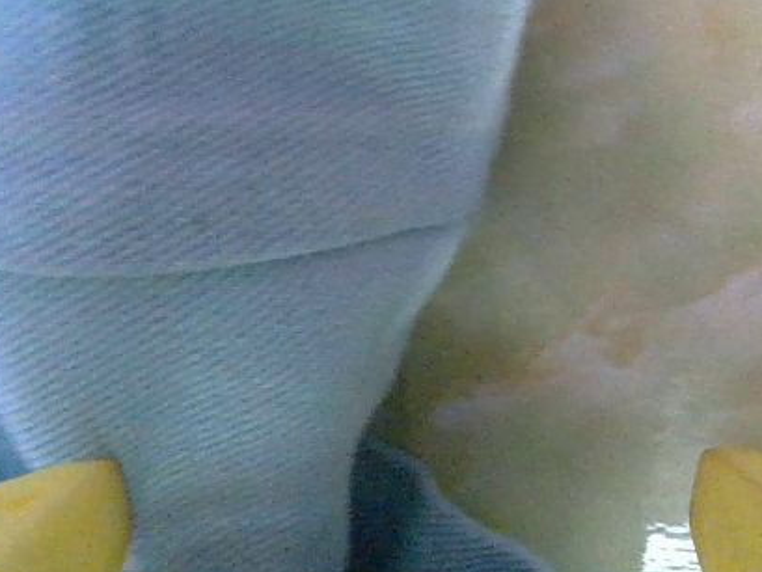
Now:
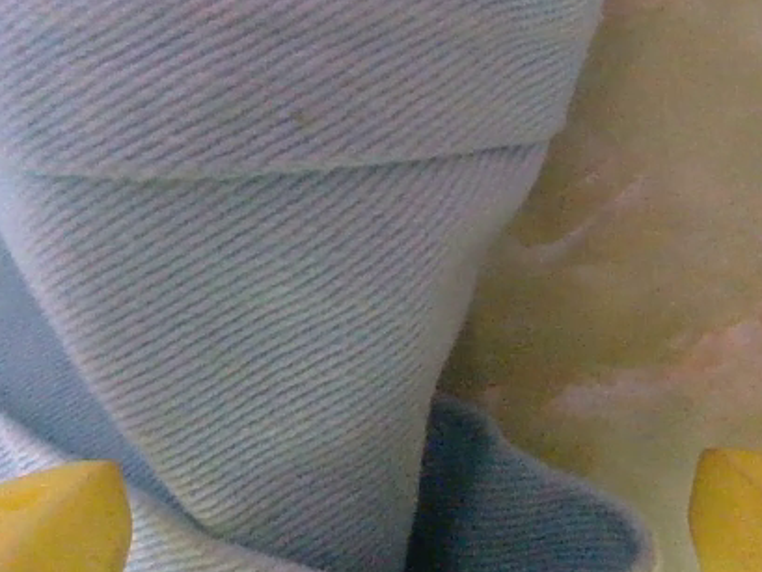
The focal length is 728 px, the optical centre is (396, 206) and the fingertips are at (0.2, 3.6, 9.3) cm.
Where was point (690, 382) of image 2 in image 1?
[533, 393]
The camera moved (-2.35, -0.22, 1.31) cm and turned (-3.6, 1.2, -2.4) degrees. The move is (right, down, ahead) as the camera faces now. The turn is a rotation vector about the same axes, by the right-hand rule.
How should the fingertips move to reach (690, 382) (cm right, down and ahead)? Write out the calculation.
In image 1: (533, 393)
Lens distortion: small
Without the rotation = (533, 393) rotated by (3.6, -1.2, 2.4) degrees = (509, 350)
Shift in x = 509 - 690 = -181 px
Pixels from centre = 509 - 396 = 113 px
Depth = (focal length * move right - pixels from centre * move ahead) / shift = (728 * (-2.35) - 113 * 1.31) / (-181) = (-1710.8 - 148.03) / (-181) = -1858.83 / (-181) = 10.3 cm
Right of the camera = (x - centre x) * depth / focal length = (690 - 396) * 10.3 / 728 = 4.2 cm
Down from the camera = (y - centre y) * depth / focal length = (382 - 206) * 10.3 / 728 = 2.5 cm
Offset = (right, down, depth) - fingertips = (4.2, 2.5, 10.3) - (0.2, 3.6, 9.3) = (4.0, -1.1, 1.0) cm
If I closed now, would that point be between the fingertips? maybe
